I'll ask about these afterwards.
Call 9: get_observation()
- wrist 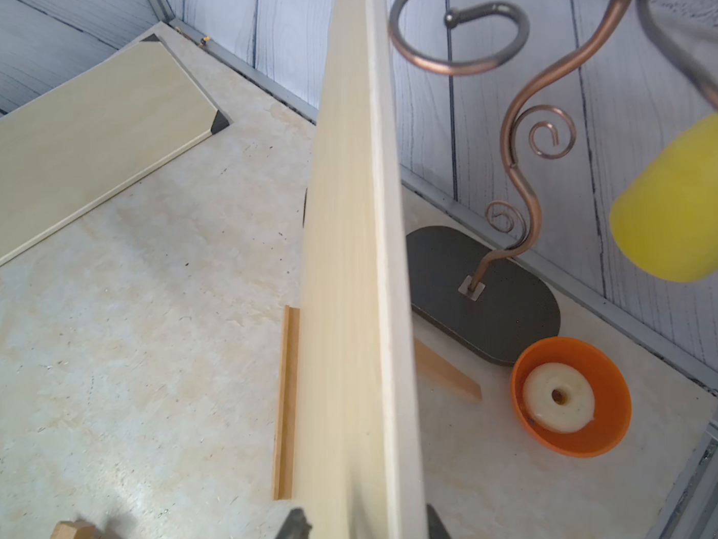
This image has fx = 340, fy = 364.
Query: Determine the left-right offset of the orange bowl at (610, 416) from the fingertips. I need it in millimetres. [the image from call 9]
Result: Right 244 millimeters
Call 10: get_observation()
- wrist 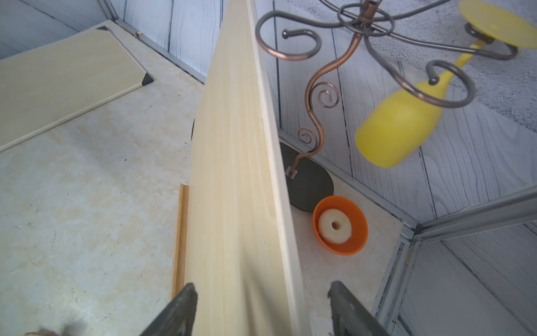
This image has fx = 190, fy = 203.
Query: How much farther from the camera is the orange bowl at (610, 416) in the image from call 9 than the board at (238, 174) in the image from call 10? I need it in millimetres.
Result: 192 millimeters
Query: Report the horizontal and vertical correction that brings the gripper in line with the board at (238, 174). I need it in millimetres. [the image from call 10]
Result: Left 23 millimeters, then up 24 millimeters
